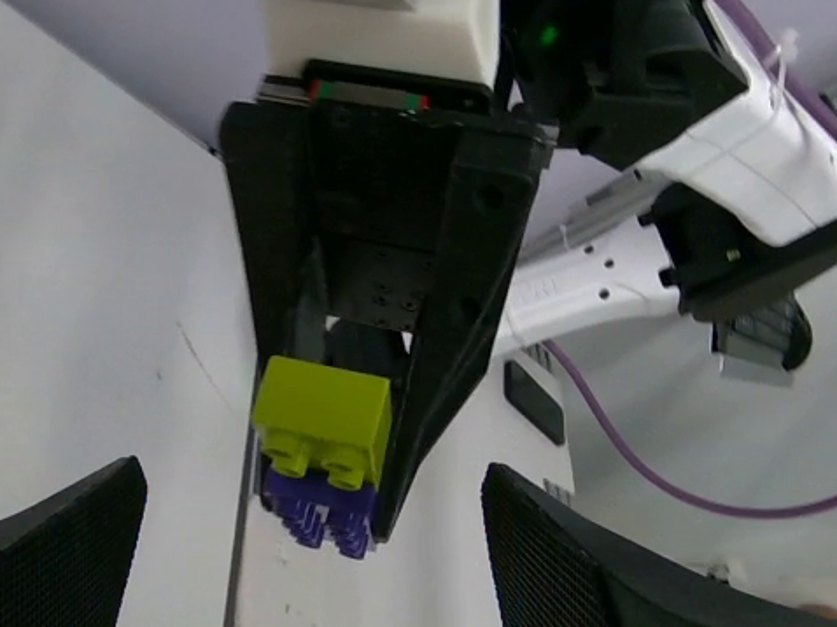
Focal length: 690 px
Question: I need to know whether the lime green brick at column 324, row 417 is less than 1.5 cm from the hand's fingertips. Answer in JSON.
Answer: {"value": false}

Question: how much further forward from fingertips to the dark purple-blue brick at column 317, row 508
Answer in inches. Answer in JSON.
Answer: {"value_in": 0.8}

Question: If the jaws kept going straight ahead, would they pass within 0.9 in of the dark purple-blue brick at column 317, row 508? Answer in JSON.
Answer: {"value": false}

